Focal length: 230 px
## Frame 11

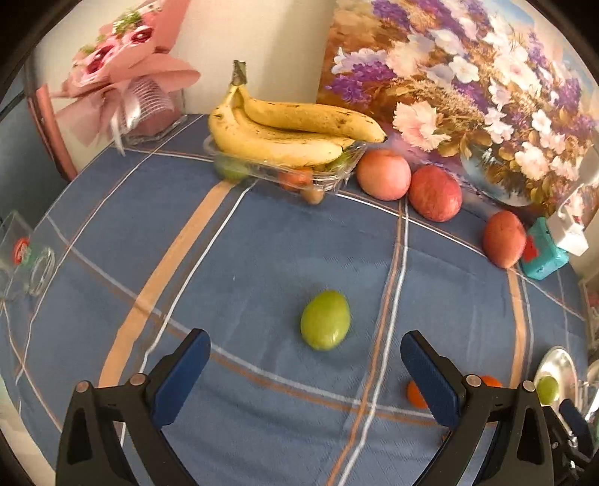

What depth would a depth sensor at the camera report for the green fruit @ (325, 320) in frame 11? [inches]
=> 6.7
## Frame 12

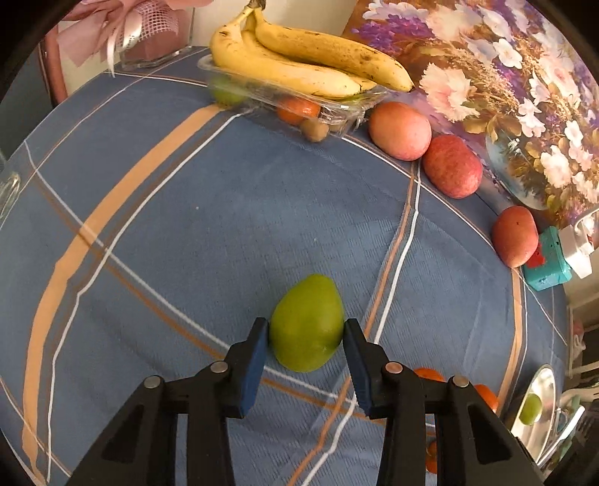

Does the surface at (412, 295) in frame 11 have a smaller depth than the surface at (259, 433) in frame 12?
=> no
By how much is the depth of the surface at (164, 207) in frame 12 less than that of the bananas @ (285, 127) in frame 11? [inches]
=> 3.8
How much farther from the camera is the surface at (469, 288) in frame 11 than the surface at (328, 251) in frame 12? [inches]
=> 2.4
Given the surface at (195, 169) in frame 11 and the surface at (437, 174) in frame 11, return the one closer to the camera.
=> surface at (437, 174) in frame 11
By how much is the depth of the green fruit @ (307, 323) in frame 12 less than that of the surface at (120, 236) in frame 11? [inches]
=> 4.8
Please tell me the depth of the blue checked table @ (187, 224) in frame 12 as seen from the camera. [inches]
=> 5.7
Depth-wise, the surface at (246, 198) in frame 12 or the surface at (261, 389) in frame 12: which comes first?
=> surface at (261, 389) in frame 12
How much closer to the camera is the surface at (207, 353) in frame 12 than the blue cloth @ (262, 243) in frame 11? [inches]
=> 4.5
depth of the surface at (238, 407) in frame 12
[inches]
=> 2.3
